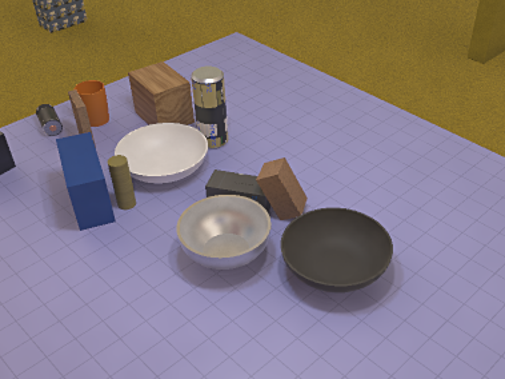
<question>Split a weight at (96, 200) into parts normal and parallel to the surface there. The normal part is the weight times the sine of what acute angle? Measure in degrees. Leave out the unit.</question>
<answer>0</answer>
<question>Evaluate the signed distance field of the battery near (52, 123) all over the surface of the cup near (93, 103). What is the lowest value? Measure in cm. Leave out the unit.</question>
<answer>3.9</answer>
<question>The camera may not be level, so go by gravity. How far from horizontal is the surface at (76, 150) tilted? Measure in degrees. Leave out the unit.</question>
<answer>0</answer>
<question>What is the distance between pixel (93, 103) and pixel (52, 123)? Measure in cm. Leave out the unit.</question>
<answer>8.0</answer>
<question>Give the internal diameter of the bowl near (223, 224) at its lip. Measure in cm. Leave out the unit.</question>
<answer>12.0</answer>
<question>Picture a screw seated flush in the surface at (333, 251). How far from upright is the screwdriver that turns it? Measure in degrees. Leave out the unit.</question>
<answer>1</answer>
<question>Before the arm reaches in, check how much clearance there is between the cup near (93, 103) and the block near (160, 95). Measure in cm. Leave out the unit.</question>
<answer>4.5</answer>
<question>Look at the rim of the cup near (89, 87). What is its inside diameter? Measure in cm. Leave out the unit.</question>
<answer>4.9</answer>
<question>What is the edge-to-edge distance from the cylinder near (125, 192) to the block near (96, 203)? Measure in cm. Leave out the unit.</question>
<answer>1.0</answer>
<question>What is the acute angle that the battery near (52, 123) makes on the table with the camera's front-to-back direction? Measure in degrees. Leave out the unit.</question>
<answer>24</answer>
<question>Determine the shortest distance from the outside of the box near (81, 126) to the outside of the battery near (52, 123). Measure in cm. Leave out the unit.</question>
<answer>2.7</answer>
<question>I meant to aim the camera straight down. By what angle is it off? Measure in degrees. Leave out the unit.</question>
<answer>51</answer>
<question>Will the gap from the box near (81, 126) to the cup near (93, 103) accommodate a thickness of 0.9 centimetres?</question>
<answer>yes</answer>
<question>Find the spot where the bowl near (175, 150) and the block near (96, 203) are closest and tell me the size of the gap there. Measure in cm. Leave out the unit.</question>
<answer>2.7</answer>
